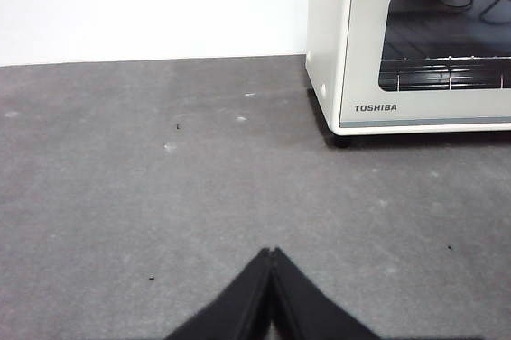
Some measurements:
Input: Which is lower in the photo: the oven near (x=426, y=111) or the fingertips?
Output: the fingertips
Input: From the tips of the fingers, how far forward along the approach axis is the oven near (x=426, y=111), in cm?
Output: 29.0
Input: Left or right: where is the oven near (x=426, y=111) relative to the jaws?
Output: right
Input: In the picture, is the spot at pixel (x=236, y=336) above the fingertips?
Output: no
